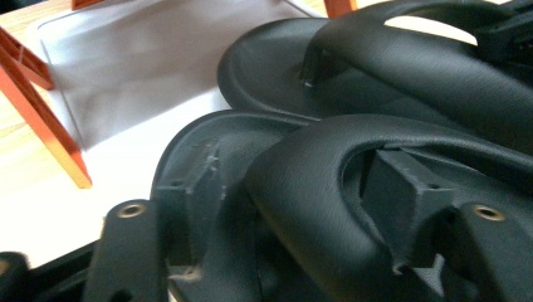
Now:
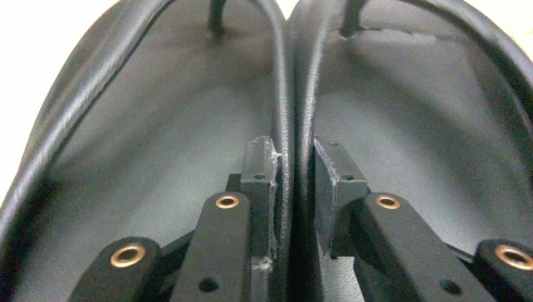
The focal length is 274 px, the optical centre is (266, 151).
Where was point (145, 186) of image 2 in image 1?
out of view
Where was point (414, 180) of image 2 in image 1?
out of view
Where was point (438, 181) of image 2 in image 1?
out of view
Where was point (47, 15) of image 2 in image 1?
out of view
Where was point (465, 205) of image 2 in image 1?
out of view
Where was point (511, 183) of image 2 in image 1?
out of view
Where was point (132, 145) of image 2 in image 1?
out of view
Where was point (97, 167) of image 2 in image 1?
out of view
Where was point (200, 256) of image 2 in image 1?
on the gripper
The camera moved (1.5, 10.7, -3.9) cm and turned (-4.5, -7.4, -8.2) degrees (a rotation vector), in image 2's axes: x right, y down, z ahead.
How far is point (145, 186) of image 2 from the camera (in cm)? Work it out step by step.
Same point in image 1: out of view, so can't triangulate
Depth by eye ~ 12.6 cm
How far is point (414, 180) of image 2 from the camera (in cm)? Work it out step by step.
Same point in image 1: out of view, so can't triangulate
Depth by eye ~ 12.9 cm
